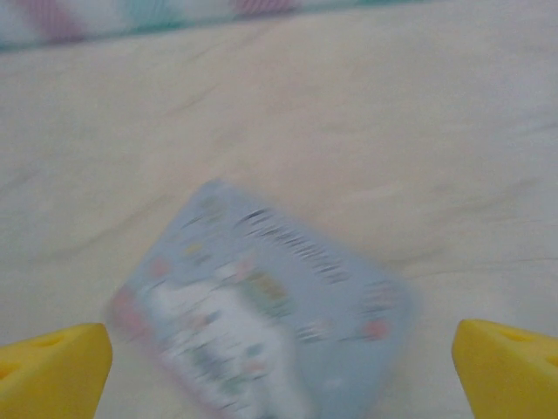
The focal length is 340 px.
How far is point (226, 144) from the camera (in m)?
0.38
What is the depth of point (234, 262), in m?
0.23
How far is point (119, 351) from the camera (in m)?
0.30
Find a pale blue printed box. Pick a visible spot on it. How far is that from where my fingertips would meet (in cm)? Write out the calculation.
Where the fingertips would meet: pixel (280, 340), depth ≈ 9.3 cm
Pale blue printed box: pixel (262, 315), depth ≈ 21.3 cm
Ahead = object depth − fingertip depth = 21.3 − 9.3 = 12.0 cm
Right of the fingertips ≈ -0.9 cm
Down from the fingertips ≈ 3.0 cm
Straight-line distance = √(ahead² + right² + down²) = √(12.0² + (-0.9)² + 3.0²) = 12.4 cm
